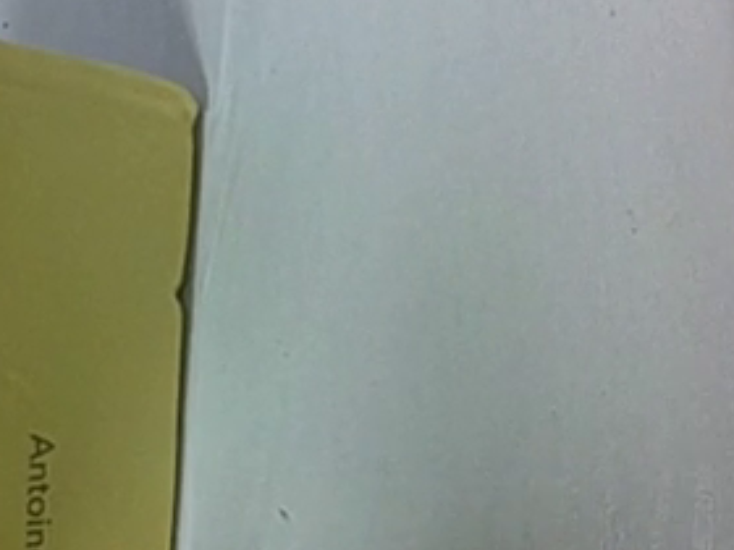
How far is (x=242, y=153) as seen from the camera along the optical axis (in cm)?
12.1

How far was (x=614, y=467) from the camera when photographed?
87 millimetres

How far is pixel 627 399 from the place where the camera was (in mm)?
87

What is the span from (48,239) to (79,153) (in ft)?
0.041

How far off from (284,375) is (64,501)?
0.034m

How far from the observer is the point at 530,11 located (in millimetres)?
96

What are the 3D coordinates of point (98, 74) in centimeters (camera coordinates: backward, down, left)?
(-11.6, -2.7, 3.6)

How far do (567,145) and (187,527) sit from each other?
0.245 ft

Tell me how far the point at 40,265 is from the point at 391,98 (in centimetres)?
4.9

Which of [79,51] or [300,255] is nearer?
[300,255]

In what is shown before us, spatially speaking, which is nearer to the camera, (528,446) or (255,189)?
(528,446)

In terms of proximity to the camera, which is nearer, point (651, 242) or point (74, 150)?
point (651, 242)

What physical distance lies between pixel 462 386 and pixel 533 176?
0.93 inches

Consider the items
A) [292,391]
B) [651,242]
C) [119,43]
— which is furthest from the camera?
[119,43]

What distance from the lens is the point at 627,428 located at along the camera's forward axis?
0.086 metres

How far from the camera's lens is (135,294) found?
120 millimetres

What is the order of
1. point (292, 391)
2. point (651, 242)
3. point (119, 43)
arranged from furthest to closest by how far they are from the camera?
point (119, 43) > point (292, 391) > point (651, 242)

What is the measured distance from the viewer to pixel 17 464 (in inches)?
4.24

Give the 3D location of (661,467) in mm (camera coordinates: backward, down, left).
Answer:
(-84, 18, -29)

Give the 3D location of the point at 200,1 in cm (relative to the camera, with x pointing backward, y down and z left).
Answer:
(-12.9, -4.1, 2.4)

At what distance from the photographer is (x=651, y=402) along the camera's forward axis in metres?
0.085

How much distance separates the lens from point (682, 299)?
0.084 metres

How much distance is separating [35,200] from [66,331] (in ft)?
0.058
